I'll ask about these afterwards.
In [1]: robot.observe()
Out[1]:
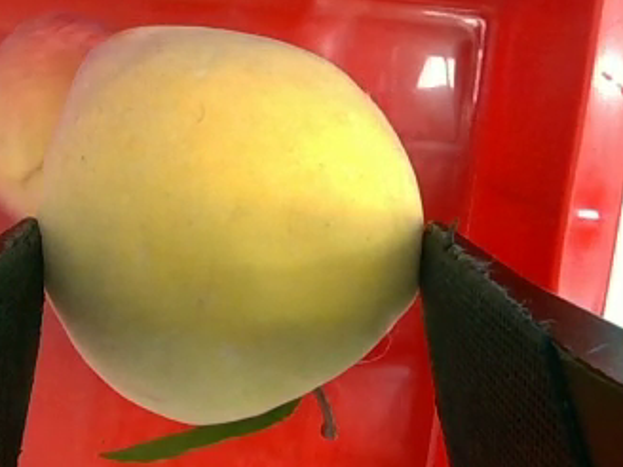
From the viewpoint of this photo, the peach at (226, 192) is 11.7 centimeters away.
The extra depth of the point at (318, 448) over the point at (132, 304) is 13.8 centimeters.
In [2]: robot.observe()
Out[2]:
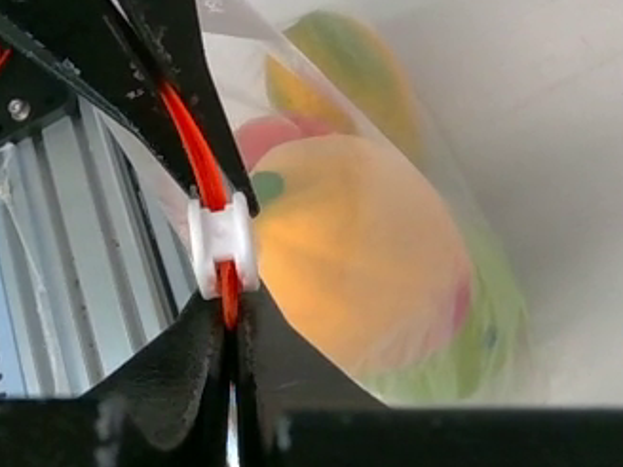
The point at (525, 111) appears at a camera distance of 38.2 centimeters.
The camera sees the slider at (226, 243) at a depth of 13.5 centimeters.
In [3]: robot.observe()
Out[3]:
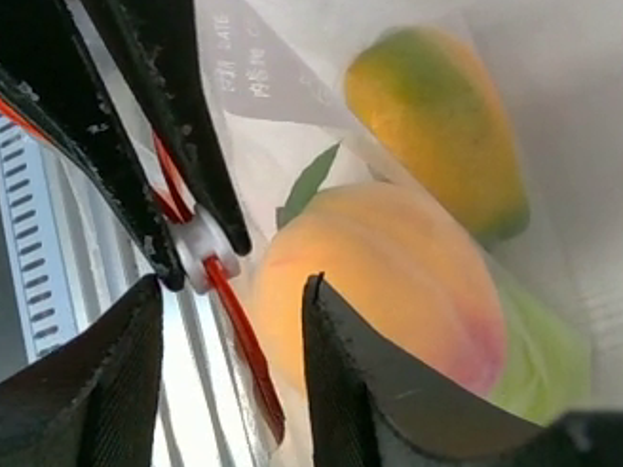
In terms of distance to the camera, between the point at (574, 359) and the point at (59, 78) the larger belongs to the point at (574, 359).
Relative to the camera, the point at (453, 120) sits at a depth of 33.3 centimeters.
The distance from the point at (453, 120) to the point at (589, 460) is 30.8 centimeters.
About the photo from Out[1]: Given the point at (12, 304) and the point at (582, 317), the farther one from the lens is the point at (12, 304).
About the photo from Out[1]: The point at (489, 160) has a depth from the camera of 23.5 centimeters.
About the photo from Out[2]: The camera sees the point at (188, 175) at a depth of 15.6 centimeters.
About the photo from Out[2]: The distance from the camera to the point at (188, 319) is 11.5 centimeters.
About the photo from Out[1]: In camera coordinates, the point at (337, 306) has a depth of 12.4 centimeters.
